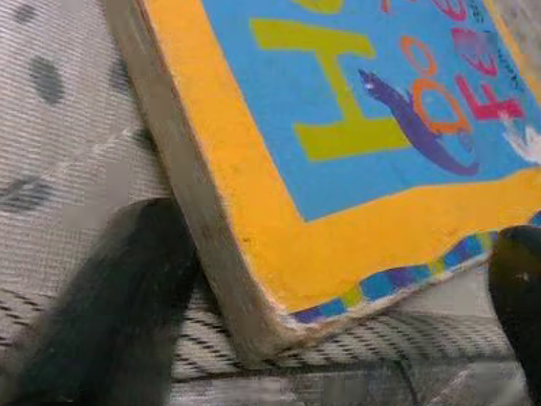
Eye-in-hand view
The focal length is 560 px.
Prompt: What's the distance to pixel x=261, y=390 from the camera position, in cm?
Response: 9.9 cm from the camera.

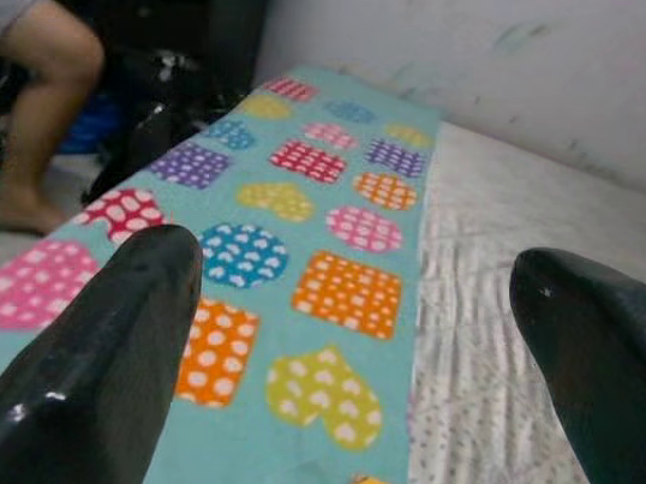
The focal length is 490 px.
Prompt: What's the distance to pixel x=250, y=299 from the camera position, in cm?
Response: 58.2 cm from the camera.

